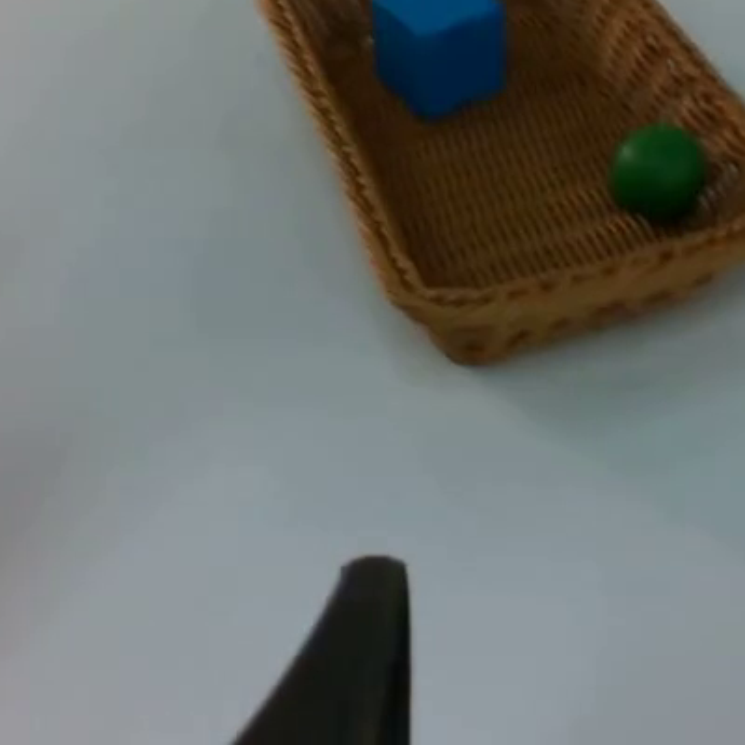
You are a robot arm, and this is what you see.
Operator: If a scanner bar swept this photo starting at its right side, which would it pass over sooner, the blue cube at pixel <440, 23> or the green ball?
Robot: the green ball
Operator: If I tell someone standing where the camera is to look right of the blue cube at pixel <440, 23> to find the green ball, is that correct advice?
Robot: yes
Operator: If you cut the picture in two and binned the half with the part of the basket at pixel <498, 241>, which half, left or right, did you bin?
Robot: right
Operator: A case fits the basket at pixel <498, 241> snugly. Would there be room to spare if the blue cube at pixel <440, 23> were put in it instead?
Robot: yes
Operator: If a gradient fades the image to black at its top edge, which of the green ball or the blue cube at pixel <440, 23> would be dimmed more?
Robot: the blue cube
